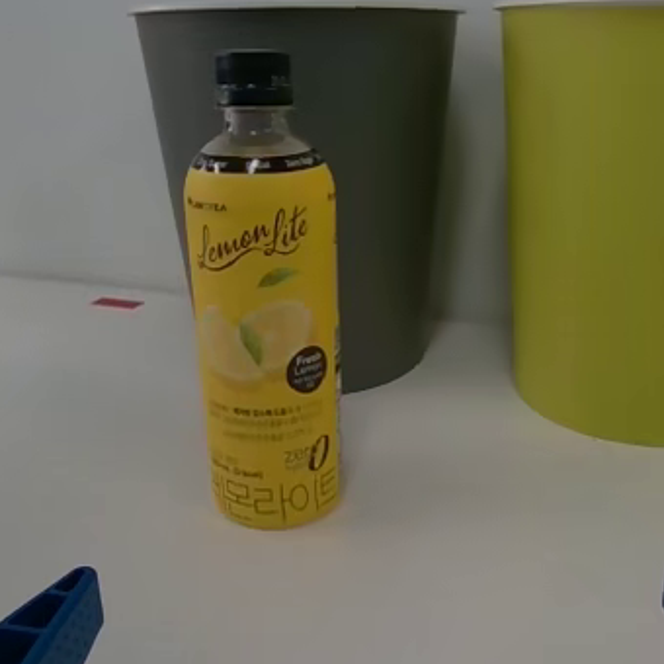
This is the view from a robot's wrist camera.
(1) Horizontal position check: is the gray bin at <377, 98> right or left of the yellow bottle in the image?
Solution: right
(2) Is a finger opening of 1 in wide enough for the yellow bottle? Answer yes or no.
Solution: no
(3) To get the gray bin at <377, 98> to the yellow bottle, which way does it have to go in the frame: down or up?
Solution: down
